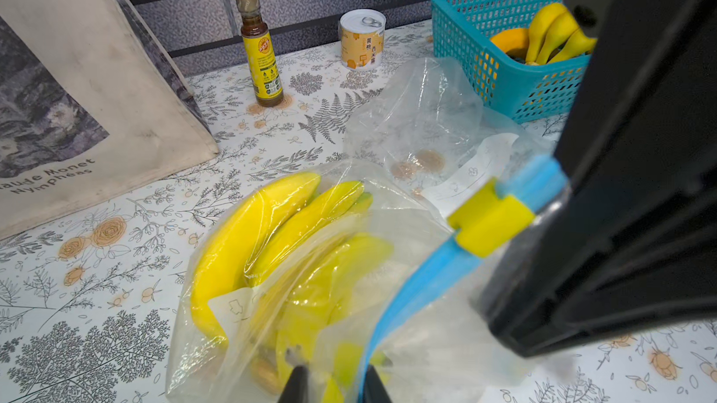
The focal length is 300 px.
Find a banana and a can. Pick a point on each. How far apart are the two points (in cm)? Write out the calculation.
Banana: at (553, 10), depth: about 40.8 cm
Can: at (360, 23), depth: about 47.9 cm
Difference in the image plane: about 26.0 cm
Depth difference = 47.9 - 40.8 = 7.1 cm
Total distance = sqrt(difference in the image plane^2 + depth difference^2) = sqrt(26.0^2 + 7.1^2) = 27.0 cm
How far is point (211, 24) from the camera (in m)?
0.520
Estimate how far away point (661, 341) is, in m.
0.259
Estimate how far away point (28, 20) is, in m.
0.237
